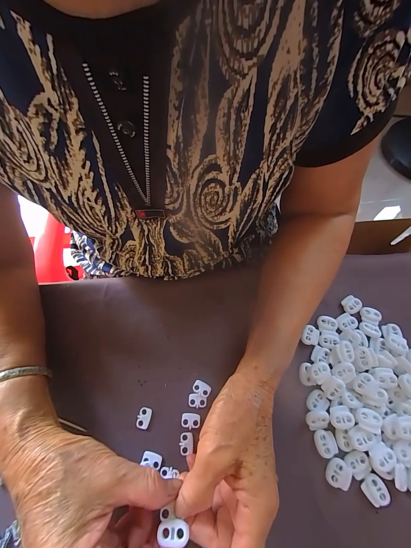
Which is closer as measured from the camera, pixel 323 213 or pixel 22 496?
pixel 22 496

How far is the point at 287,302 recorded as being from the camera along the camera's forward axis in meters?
0.232

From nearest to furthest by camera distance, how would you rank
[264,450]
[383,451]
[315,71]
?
1. [315,71]
2. [264,450]
3. [383,451]

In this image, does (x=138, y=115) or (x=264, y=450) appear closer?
(x=138, y=115)

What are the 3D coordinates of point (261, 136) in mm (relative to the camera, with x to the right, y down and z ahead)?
(39, -96, 165)

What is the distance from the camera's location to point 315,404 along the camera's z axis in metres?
0.238

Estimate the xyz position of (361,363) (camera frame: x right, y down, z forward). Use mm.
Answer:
(162, 92, 246)

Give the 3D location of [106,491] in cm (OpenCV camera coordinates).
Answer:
(-6.7, 14.7, 16.0)

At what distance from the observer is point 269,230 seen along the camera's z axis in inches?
14.14

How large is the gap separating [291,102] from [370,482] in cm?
31.4

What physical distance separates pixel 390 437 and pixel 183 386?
7.90 inches

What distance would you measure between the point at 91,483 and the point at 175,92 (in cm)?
25.9

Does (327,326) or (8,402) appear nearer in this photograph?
(8,402)

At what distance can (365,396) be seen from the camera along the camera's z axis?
9.23 inches

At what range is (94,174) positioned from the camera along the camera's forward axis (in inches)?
7.09

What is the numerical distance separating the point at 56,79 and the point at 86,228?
12.2 cm

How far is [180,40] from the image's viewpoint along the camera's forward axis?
126 millimetres

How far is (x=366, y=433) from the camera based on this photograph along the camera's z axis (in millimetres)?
220

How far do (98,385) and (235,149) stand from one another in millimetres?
266

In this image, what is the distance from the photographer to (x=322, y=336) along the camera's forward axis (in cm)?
26.6

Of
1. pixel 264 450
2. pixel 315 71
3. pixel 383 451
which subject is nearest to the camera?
pixel 315 71

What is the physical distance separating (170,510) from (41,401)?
13.4 centimetres

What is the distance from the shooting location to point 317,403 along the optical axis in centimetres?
23.8
